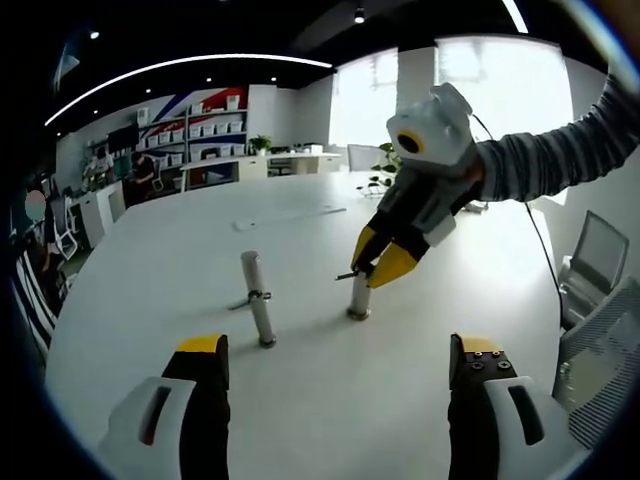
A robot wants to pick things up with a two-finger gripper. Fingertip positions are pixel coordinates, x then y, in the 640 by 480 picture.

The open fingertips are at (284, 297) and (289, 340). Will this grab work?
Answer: No

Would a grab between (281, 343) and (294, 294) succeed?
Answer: No

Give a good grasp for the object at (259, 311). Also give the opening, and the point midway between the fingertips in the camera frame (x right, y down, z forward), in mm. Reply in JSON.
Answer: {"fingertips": [[248, 334], [275, 301]], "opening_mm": 47, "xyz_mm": [-65, 66, 176]}

